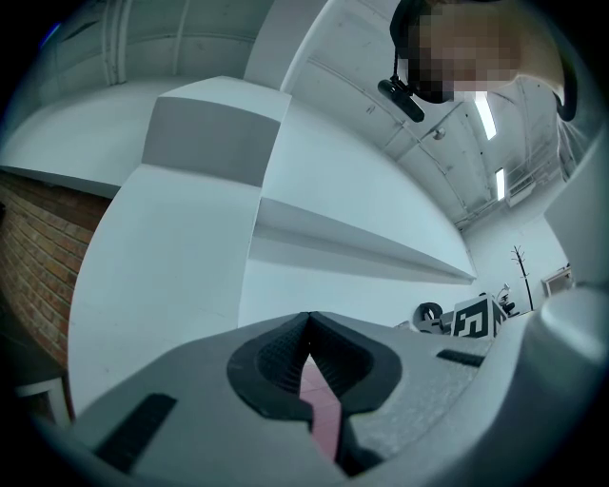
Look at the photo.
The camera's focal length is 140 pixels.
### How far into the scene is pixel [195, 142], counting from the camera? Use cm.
30.0 centimetres

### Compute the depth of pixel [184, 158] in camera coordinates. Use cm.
30.7 centimetres

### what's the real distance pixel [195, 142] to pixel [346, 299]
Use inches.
30.8 inches

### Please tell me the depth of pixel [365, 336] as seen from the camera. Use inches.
2.6 inches

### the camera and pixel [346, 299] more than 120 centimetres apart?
no

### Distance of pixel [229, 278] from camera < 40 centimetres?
yes

